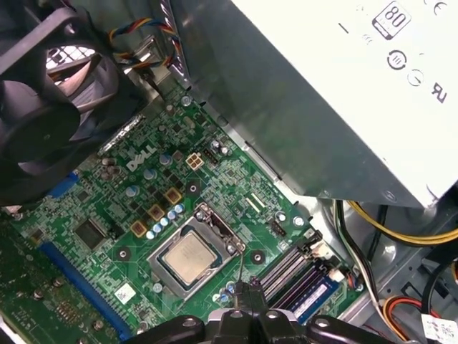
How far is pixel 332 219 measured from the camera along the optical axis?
0.239 meters

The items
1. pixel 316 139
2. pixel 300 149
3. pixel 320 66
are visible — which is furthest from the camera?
pixel 300 149

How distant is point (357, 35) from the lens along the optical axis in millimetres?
91

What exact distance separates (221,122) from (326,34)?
0.153m

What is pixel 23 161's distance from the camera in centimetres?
13.0

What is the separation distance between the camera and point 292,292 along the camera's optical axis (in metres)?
0.220

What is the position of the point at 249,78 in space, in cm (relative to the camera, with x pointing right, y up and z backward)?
(0.9, 4.4, -12.7)

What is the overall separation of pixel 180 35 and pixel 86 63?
0.177 ft

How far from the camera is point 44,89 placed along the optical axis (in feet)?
0.386

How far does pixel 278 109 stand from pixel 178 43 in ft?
0.280

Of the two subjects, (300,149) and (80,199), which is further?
(80,199)

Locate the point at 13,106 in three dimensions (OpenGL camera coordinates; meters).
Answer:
(-0.085, 0.027, -0.111)

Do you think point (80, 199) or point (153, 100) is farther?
point (80, 199)

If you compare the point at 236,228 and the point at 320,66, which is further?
the point at 236,228

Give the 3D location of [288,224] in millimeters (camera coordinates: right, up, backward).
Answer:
(48, -40, -230)

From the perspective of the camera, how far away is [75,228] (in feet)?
0.728

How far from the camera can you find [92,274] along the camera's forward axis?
0.222 meters

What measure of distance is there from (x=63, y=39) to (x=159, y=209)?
14.4 centimetres

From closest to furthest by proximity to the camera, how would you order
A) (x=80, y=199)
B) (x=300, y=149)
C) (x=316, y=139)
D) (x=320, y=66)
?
(x=320, y=66)
(x=316, y=139)
(x=300, y=149)
(x=80, y=199)

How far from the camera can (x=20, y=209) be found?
205 mm

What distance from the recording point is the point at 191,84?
23.9cm

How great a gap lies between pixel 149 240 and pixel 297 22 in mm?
188

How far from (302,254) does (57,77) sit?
201 mm
